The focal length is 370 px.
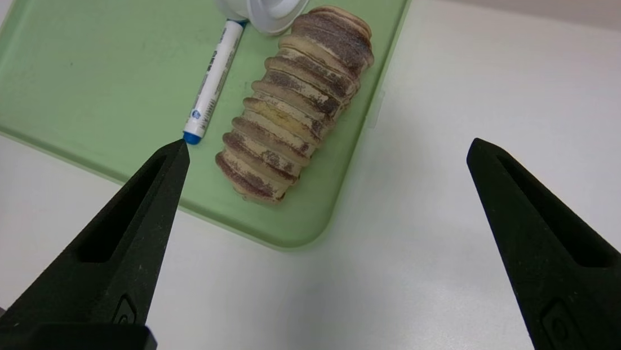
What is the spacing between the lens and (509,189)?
0.308ft

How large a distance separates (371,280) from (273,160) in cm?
11.0

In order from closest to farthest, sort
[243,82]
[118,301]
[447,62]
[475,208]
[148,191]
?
[118,301] < [148,191] < [475,208] < [447,62] < [243,82]

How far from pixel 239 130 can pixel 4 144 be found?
263mm

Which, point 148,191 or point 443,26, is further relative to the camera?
point 443,26

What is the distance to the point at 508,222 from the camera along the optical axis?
0.094m

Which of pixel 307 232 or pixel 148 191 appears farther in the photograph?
pixel 307 232

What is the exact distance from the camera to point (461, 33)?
282 millimetres

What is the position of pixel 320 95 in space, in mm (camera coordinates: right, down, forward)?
(6, -55, 251)

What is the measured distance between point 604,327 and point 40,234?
38.7 centimetres

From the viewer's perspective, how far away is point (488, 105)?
270mm

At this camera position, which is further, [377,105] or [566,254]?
[377,105]

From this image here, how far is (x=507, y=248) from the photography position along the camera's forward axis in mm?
95

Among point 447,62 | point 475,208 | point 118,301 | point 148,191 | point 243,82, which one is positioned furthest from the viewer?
point 243,82

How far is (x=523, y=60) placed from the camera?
0.890 ft

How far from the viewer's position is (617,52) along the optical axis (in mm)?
261

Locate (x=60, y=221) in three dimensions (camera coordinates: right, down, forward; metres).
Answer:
(-0.223, 0.042, 0.315)

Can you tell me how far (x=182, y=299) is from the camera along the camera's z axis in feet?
0.934

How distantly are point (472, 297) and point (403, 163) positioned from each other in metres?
0.101

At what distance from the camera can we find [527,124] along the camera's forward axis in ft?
0.864

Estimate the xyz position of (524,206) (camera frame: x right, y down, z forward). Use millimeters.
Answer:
(50, 7, 87)

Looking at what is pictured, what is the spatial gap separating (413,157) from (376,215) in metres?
0.051

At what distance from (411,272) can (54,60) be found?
37.9 centimetres
